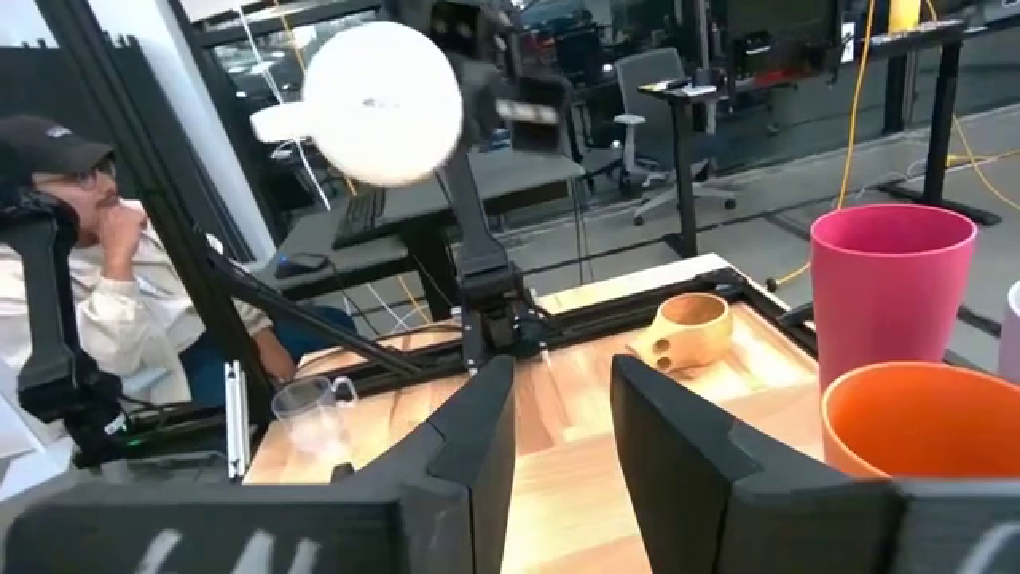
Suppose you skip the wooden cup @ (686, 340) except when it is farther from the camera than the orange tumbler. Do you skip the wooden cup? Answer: no
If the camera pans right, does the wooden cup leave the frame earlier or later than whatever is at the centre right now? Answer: later
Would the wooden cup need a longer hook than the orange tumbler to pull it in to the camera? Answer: yes
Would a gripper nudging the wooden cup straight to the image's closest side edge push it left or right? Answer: right
